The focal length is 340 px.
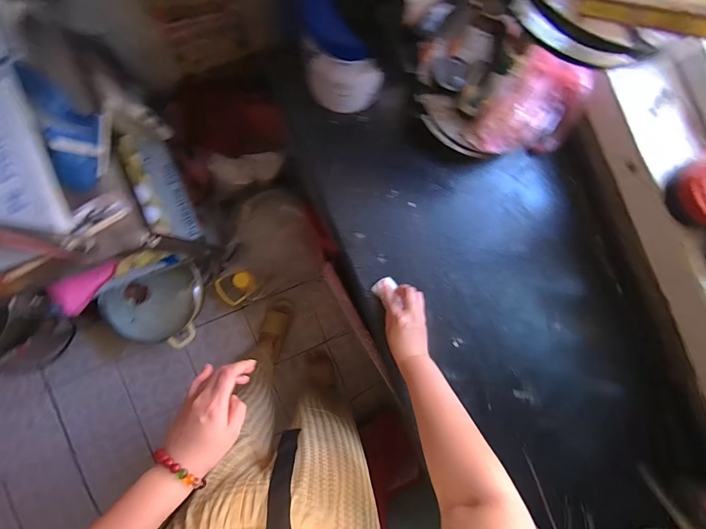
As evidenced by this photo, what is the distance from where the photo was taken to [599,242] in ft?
2.17

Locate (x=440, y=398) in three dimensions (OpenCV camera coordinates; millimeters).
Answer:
(120, 184, 473)

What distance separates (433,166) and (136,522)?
0.64m

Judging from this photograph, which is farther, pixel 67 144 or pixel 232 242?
pixel 232 242

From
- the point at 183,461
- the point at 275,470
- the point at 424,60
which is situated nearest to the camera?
the point at 183,461

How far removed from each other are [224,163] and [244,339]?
68.0 cm

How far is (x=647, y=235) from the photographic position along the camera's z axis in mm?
596

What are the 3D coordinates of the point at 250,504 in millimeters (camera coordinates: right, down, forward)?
(-119, 280, 401)

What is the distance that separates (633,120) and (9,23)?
974 millimetres

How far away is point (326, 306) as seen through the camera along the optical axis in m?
1.39

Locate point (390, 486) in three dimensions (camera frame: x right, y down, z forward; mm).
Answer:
(106, 632, 982)

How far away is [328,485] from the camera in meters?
0.48

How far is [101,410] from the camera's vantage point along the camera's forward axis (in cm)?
126.8

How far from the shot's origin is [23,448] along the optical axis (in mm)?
1213

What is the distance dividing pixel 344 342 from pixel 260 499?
3.105ft

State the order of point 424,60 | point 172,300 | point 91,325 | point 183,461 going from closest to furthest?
point 183,461
point 424,60
point 172,300
point 91,325

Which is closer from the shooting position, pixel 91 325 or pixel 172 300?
pixel 172 300

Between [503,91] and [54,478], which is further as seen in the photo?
[54,478]

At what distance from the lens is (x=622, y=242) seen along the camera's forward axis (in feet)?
2.08

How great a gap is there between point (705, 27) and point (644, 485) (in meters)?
0.77

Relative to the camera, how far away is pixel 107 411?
4.177 ft

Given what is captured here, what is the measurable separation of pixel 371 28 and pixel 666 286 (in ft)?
2.10

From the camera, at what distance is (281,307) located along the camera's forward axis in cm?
129.1
